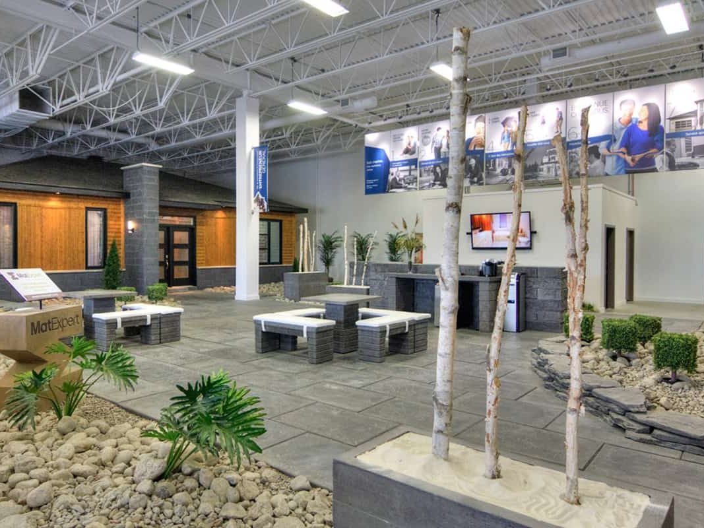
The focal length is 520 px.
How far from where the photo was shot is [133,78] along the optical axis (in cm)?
1204

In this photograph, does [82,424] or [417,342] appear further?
[417,342]

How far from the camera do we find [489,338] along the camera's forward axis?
25.7 ft

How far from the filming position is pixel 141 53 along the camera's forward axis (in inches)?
342

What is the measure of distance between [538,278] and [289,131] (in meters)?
11.3

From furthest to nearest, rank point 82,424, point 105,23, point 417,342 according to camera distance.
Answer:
point 105,23, point 417,342, point 82,424

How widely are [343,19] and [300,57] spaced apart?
2.18m

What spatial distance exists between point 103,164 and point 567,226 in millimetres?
18971

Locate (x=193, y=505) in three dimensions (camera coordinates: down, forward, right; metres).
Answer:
(1.17, 2.49, -0.77)

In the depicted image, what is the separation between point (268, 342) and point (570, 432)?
4791 millimetres

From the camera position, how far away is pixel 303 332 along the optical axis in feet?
18.9

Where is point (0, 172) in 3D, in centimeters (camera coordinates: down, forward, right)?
(-227, 1266, -872)

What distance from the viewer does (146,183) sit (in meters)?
13.7

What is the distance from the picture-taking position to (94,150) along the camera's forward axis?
18873 mm

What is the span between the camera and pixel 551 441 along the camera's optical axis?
11.4ft

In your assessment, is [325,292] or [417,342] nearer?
[417,342]

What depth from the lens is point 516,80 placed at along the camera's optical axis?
11651 millimetres

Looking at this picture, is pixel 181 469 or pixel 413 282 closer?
pixel 181 469

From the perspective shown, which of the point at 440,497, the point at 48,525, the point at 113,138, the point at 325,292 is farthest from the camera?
the point at 113,138

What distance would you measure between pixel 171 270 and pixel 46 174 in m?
4.36

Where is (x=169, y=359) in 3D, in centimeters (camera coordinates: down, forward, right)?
(110, 596, -212)

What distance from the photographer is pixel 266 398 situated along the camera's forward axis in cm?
437

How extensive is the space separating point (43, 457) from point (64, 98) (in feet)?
45.1
